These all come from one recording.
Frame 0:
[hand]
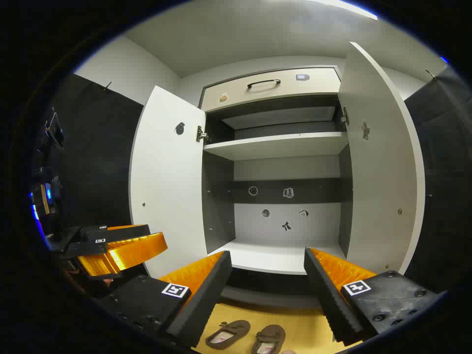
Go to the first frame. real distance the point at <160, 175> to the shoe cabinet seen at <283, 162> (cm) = 51.6
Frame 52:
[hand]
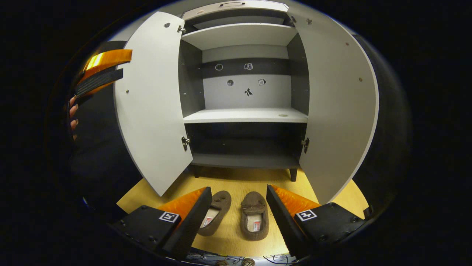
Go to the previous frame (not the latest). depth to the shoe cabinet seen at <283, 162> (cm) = 68.1
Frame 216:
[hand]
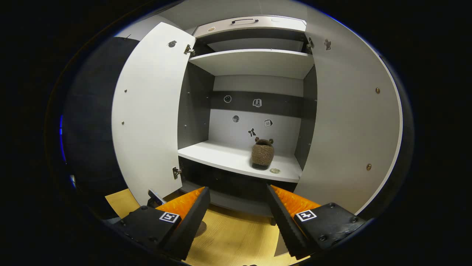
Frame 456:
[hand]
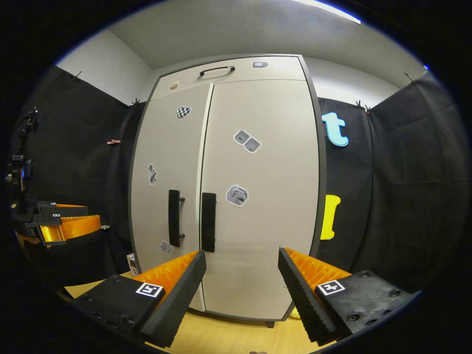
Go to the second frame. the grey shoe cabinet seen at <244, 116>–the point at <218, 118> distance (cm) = 9.6
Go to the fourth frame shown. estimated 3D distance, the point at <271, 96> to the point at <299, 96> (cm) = 7.1
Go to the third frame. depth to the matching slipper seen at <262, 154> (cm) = 37.1
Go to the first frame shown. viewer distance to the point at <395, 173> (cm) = 13.2
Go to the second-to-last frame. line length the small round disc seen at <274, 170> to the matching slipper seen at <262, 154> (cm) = 7.5
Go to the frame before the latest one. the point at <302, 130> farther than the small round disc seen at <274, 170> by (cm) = 10.3
